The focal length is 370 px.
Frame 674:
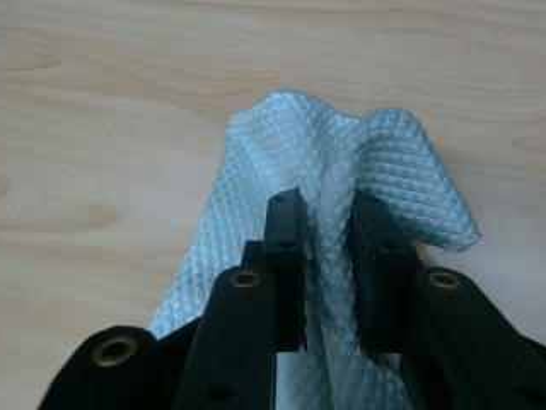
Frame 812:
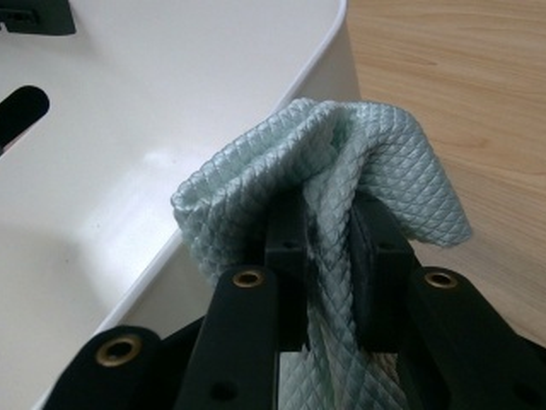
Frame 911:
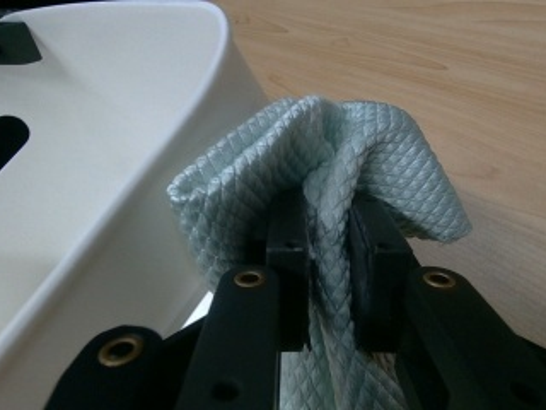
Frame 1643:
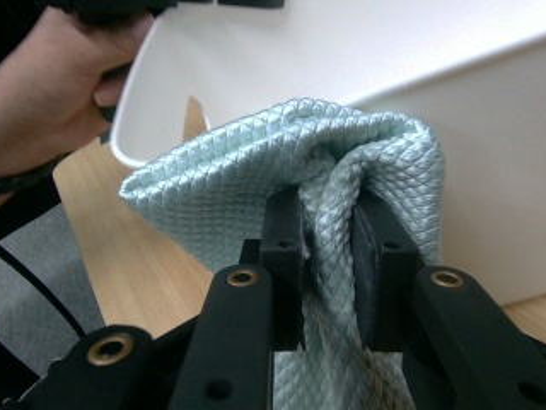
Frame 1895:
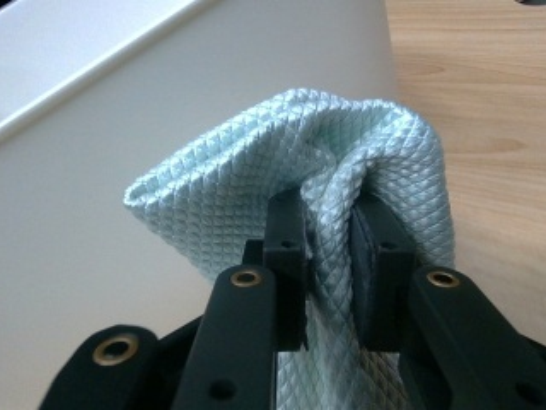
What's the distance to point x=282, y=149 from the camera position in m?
0.091 m
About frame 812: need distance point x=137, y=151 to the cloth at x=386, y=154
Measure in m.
0.283 m
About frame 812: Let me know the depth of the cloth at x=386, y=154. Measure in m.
0.103 m
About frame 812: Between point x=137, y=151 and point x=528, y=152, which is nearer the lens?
Point x=528, y=152
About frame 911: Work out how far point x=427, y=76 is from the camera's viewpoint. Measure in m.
0.251 m
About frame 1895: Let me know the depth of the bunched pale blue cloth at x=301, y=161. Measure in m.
0.095 m
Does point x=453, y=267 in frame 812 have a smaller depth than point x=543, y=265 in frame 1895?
No
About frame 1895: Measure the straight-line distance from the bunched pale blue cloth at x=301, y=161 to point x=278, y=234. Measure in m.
0.023 m
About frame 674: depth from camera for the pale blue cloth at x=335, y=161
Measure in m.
0.098 m
